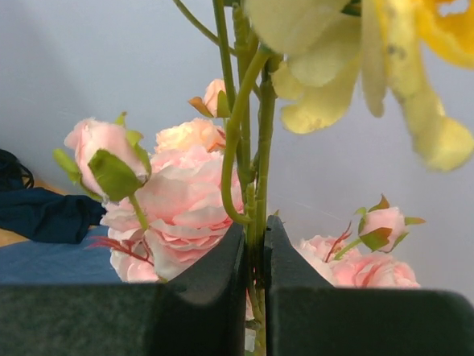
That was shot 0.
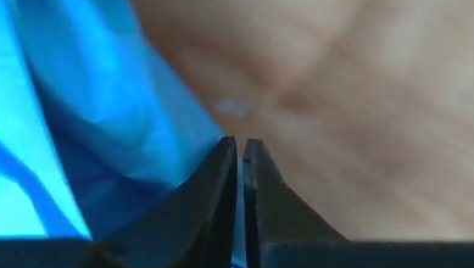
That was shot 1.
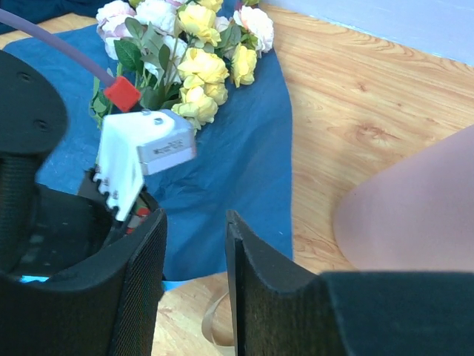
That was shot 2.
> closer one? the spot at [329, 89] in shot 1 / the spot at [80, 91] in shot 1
The spot at [80, 91] in shot 1.
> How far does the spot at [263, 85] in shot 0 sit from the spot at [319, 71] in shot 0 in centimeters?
About 1.9 cm.
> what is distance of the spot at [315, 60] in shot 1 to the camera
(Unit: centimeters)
About 15.2 cm.
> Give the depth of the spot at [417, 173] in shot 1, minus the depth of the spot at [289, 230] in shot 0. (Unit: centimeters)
-42.1 cm.
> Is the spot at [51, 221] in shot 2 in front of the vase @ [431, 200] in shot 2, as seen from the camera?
Yes.
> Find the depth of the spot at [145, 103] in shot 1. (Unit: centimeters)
About 13.0 cm.
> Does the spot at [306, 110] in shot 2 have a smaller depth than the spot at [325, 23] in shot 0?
No.
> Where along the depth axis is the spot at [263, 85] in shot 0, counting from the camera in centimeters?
About 9.3 cm.
